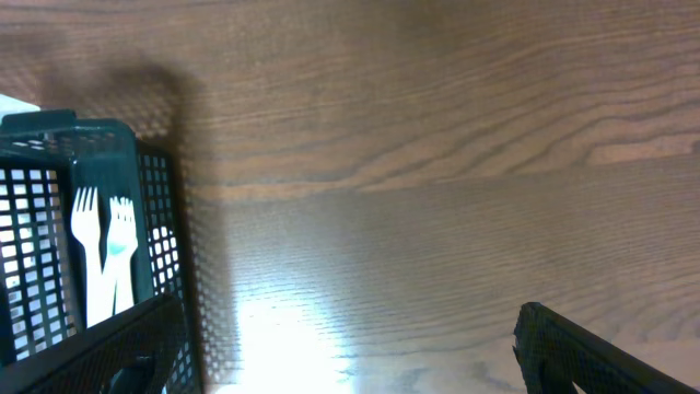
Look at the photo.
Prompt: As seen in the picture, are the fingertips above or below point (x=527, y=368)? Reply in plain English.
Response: In the picture, the fingertips are above point (x=527, y=368).

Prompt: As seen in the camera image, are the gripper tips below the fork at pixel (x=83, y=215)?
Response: Yes.

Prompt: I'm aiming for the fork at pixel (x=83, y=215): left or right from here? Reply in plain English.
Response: To center on the fork at pixel (x=83, y=215), the arm must translate left.

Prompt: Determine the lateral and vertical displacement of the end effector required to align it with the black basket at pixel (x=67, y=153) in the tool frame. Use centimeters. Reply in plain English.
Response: Aligning the claw with the black basket at pixel (x=67, y=153) in the end effector's frame takes 25.6 cm to the left and 2.7 cm down.

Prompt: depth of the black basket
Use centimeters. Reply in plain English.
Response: The camera sees the black basket at a depth of 32.0 cm.

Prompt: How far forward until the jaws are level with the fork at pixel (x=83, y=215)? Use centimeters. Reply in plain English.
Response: Along the gripper's pointing direction, the fork at pixel (x=83, y=215) lies ahead of the fingertips by 22.4 cm.

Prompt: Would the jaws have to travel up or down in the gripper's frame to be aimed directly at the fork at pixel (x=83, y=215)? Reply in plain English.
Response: In the gripper's own frame, the vertical direction toward the fork at pixel (x=83, y=215) is down.

